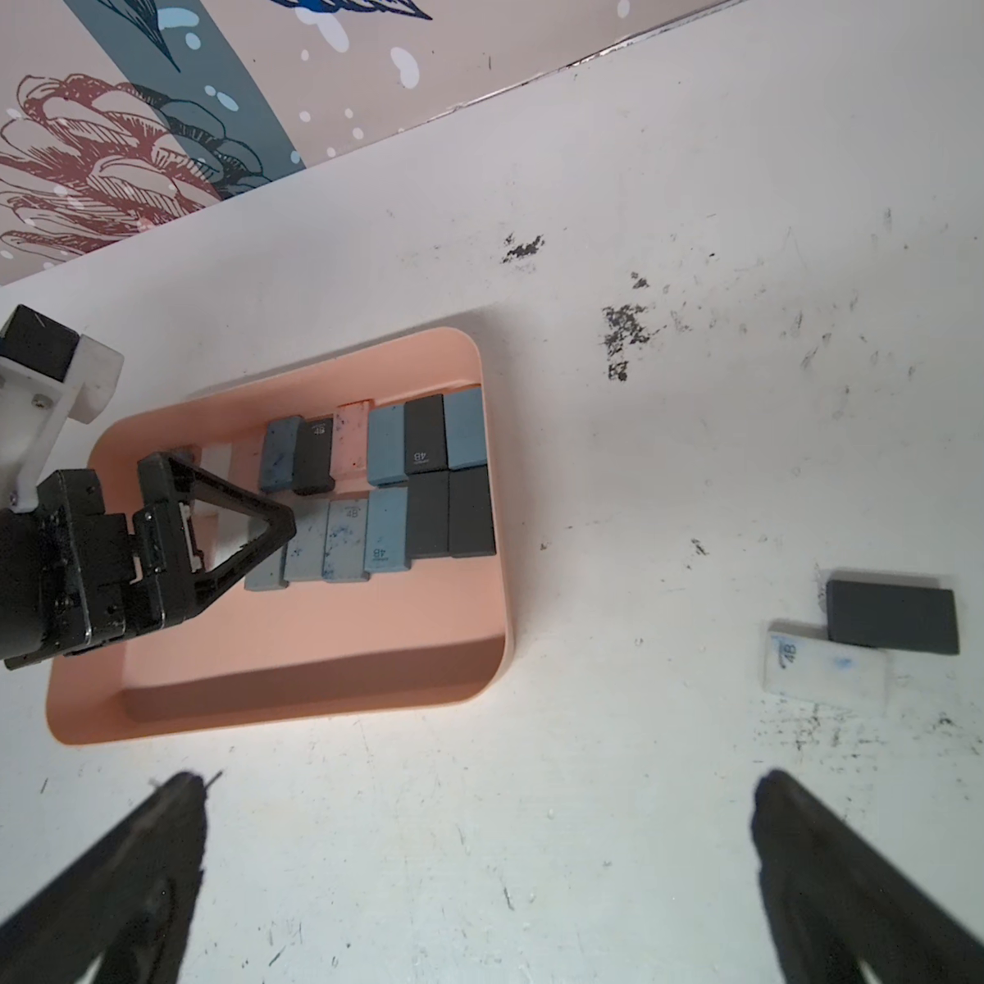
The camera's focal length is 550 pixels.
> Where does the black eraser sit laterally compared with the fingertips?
Roughly 17.2 centimetres right for the black eraser.
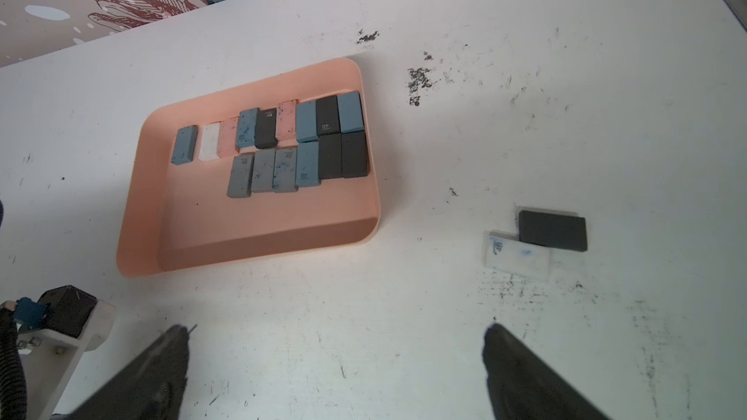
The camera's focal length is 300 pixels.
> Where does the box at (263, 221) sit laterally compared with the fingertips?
Roughly 7.8 centimetres left for the box at (263, 221).
